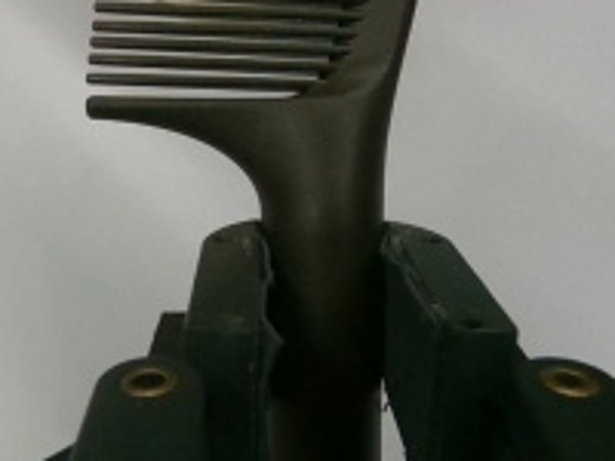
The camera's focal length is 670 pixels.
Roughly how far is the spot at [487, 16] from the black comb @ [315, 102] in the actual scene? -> 19.5 cm
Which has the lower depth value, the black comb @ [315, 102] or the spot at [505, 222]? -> The black comb @ [315, 102], it seems.
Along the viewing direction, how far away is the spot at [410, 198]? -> I'd estimate 22.2 cm.
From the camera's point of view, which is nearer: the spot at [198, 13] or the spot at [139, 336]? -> It looks like the spot at [198, 13] is nearer.
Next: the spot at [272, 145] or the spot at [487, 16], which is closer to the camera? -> The spot at [272, 145] is closest.
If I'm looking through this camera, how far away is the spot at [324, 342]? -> Maybe 9.3 cm.
